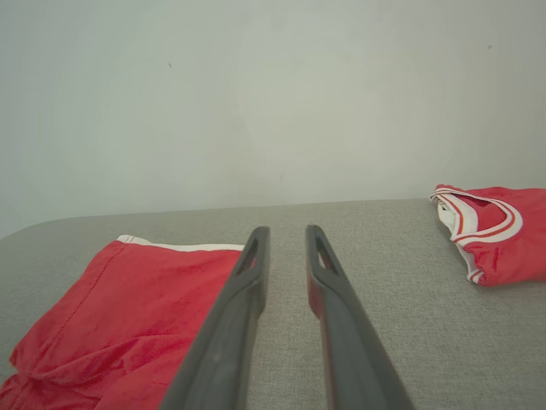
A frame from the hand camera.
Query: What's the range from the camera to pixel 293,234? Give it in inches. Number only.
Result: 14.4
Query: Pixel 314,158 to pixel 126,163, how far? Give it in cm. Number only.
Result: 44.8
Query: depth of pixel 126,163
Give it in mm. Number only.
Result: 699
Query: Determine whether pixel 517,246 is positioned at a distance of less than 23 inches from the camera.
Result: Yes.
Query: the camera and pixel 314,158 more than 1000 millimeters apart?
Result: No.
